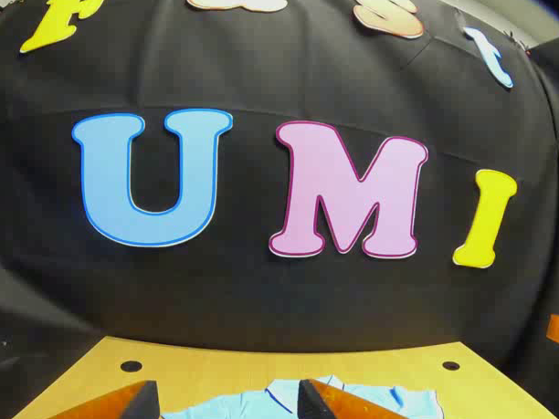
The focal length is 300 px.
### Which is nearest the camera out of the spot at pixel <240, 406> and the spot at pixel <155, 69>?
the spot at pixel <240, 406>

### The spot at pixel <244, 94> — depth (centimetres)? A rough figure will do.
56 cm

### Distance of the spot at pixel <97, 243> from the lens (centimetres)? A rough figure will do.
55 cm

